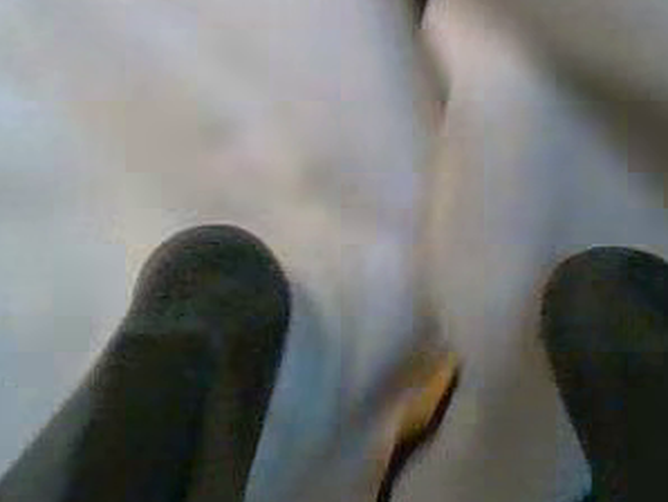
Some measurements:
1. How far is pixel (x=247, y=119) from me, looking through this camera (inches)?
4.7
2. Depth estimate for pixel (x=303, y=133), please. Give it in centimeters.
11.7
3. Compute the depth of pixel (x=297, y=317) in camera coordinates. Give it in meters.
0.117
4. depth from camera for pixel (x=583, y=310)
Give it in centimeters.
9.2
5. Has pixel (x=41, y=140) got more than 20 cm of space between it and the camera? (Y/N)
N
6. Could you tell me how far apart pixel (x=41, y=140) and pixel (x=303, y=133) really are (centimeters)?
3.3
